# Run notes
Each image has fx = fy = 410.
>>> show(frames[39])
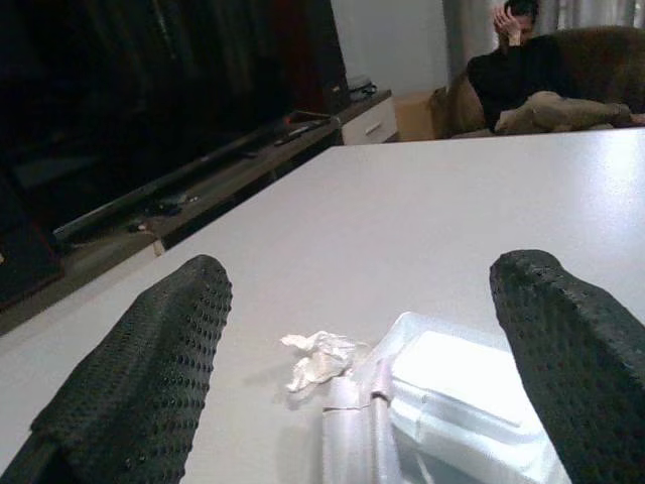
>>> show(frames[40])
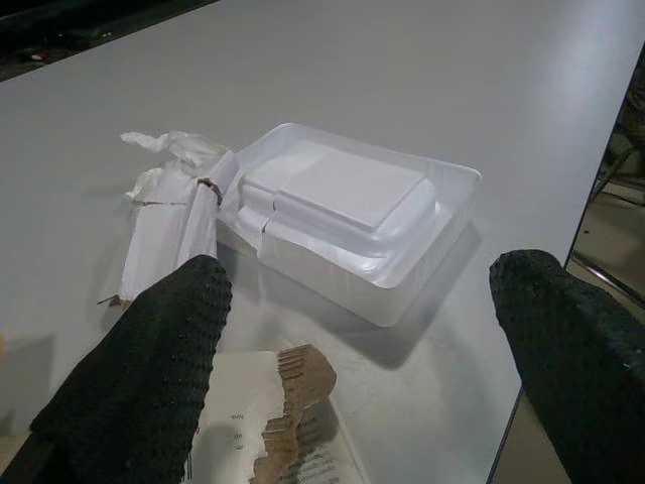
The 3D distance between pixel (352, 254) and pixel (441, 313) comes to 4.7 centimetres.
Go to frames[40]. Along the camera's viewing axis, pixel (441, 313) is 17.9 centimetres out.
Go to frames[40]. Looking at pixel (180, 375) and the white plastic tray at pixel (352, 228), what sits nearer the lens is pixel (180, 375).
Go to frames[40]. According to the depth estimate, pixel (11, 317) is 20.6 centimetres from the camera.
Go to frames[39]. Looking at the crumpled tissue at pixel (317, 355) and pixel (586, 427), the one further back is the crumpled tissue at pixel (317, 355).
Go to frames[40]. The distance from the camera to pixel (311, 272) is 18.7 centimetres.
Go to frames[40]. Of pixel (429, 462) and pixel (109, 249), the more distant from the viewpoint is pixel (109, 249).
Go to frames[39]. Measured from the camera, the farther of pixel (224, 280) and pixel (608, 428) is pixel (224, 280).
